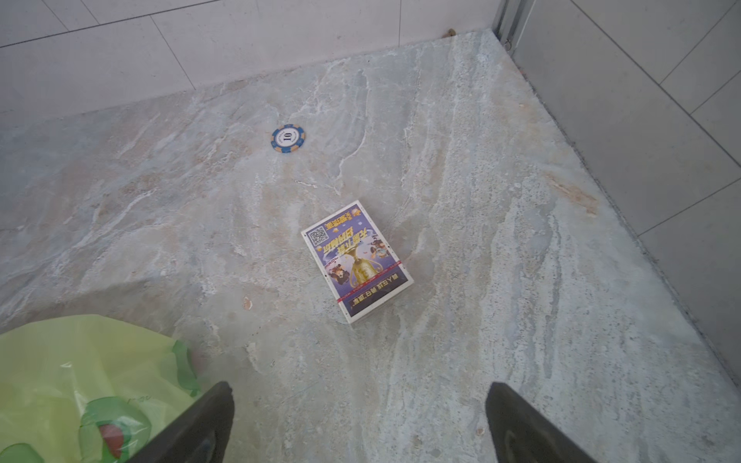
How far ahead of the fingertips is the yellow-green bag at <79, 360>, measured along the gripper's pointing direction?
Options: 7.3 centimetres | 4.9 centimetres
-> 4.9 centimetres
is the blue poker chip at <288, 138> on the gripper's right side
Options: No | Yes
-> No
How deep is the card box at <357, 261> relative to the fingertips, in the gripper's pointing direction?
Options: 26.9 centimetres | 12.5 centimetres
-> 12.5 centimetres
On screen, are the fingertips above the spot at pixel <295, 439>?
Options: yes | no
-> yes
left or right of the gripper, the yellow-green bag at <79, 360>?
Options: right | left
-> left
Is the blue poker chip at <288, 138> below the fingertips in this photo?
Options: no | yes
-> no
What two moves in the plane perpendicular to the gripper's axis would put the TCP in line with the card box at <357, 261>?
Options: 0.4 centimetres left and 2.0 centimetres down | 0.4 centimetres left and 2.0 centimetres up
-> 0.4 centimetres left and 2.0 centimetres down
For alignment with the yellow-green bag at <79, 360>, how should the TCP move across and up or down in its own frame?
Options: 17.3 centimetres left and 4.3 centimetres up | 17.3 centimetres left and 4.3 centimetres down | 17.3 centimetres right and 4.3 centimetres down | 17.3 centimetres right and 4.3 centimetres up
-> 17.3 centimetres left and 4.3 centimetres down
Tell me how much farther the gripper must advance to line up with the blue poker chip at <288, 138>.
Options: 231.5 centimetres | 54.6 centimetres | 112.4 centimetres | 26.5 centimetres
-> 26.5 centimetres
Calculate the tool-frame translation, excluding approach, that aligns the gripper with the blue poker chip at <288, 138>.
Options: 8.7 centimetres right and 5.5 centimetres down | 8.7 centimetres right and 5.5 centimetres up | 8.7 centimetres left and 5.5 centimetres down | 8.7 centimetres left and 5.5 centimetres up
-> 8.7 centimetres left and 5.5 centimetres up
